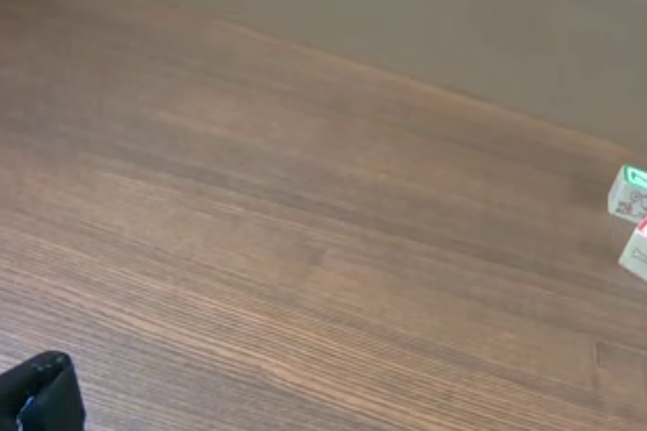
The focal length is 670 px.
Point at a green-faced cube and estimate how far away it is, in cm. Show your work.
Pixel: (637, 188)
Endpoints: (624, 219), (644, 172)
Size in the image = √((644 − 624)² + (219 − 172)²) = 51 px
Actual size ≈ 3.9 cm
Distance from the camera = focal length × actual size / size in the image = 670 × 3.9 / 51 = 51.2 cm
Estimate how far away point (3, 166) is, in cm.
37.8
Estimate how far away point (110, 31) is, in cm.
55.7
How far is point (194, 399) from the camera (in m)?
0.280
